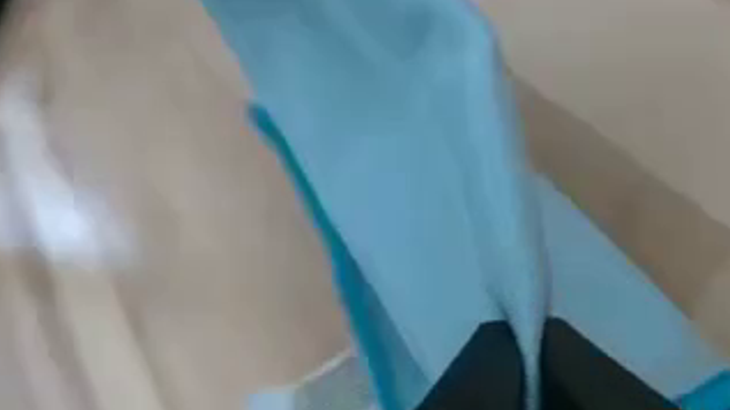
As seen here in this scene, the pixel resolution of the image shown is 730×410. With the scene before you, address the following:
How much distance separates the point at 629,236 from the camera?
189 mm

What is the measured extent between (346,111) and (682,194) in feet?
0.28

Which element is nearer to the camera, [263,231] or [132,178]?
[263,231]

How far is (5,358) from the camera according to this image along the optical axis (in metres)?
0.45

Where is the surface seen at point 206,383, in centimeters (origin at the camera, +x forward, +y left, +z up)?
(30.7, 6.3, -7.2)

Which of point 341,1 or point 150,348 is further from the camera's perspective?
point 150,348

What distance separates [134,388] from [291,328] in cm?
10.7

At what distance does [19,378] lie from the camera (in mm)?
432

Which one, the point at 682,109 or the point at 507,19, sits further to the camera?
the point at 507,19

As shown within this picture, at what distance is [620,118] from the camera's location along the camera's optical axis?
199 millimetres

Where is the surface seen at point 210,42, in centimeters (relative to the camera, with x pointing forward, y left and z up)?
(36.9, 7.2, 7.7)

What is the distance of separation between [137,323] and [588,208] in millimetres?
234

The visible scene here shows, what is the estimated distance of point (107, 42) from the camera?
1.497ft

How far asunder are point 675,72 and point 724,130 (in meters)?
0.02

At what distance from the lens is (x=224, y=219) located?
1.066 ft

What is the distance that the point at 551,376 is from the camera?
8.4cm

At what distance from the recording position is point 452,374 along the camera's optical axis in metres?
0.09

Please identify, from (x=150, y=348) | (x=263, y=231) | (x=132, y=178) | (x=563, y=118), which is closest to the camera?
(x=563, y=118)

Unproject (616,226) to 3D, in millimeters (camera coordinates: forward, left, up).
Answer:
(193, -67, -6)

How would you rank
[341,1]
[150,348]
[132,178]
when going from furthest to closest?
[132,178], [150,348], [341,1]

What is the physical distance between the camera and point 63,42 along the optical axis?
1.660 ft

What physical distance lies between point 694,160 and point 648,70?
1.20 inches

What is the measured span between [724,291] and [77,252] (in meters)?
0.34
